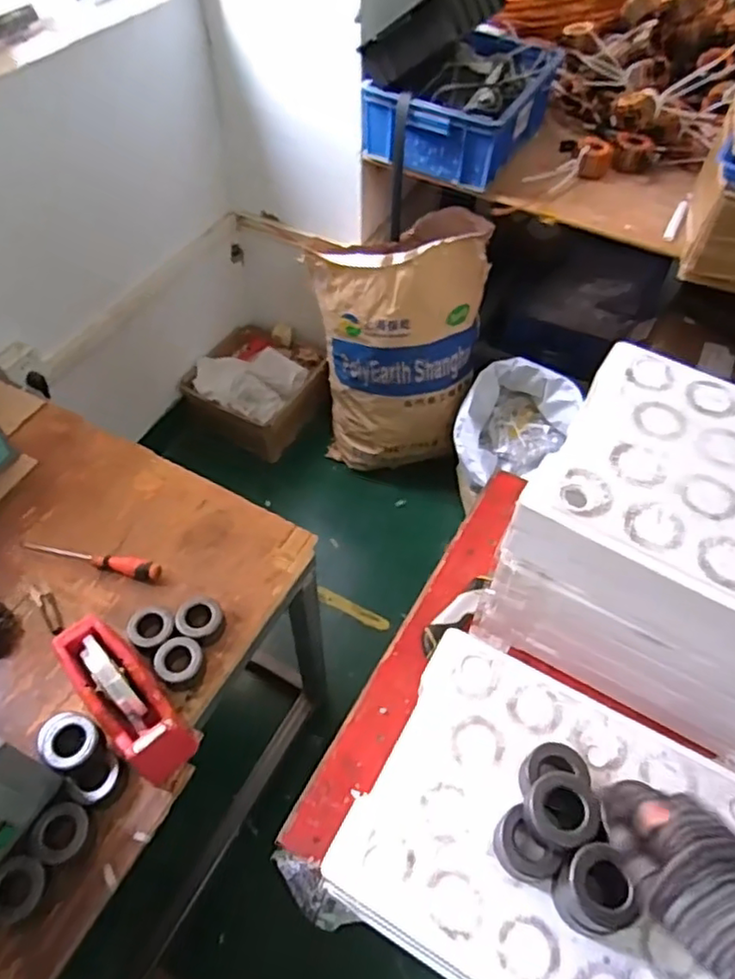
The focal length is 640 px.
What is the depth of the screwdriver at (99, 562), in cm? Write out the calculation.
Edge pixels: (26, 543), (159, 581)
Actual span parallel to the image plane ≈ 20.1 cm
Apparent span = √((159 - 26)² + (581 - 543)²) = 138 px
Depth = focal length · actual span / apparent span = 640 · 20.1 / 138 = 93.2 cm
